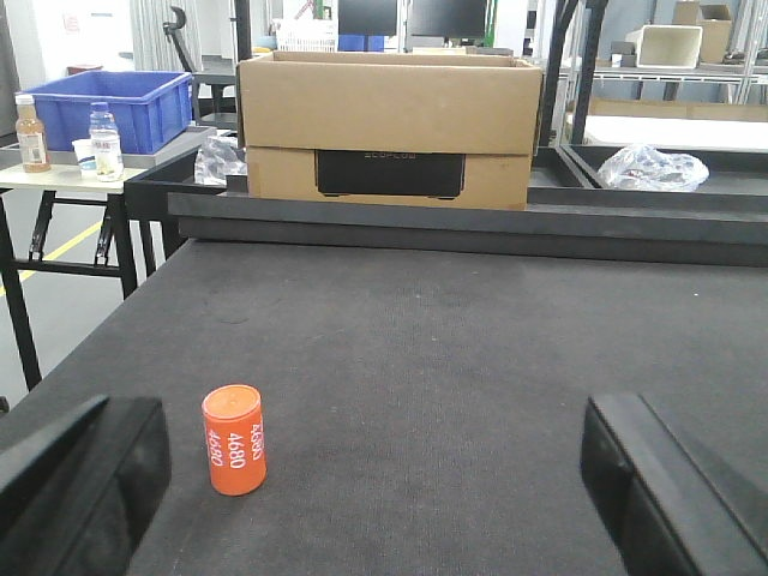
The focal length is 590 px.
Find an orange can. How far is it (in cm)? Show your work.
Position in the image: (231, 407)
Edges: (229, 386), (242, 493)
Span in the image = sqrt((242 - 229)^2 + (493 - 386)^2) = 108 px
Actual span: about 8.8 cm
Distance = focal length * actual span / span in the image = 590 * 8.8 / 108 = 48.1 cm
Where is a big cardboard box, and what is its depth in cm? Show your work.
Position in the image: (345, 126)
Edges: (244, 126), (534, 133)
Span in the image = sqrt((534 - 244)^2 + (133 - 126)^2) = 290 px
Actual span: about 45.7 cm
Distance = focal length * actual span / span in the image = 590 * 45.7 / 290 = 93.0 cm
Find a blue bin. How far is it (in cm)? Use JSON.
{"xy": [150, 105], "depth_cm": 161.3}
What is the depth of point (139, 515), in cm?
9.6
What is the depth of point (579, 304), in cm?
83.1
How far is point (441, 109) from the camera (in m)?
0.923
